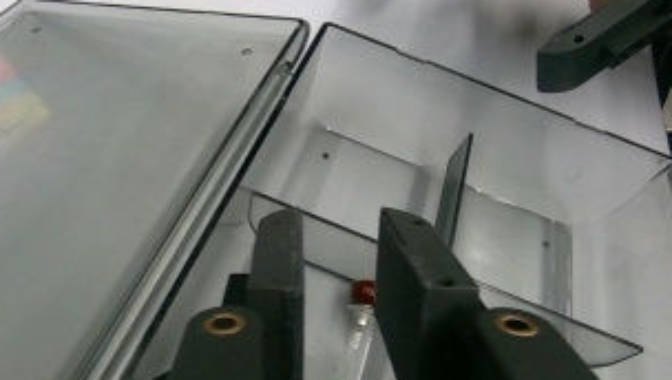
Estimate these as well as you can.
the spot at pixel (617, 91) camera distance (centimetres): 26.5
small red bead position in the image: (363, 290)
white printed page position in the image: White printed page not visible
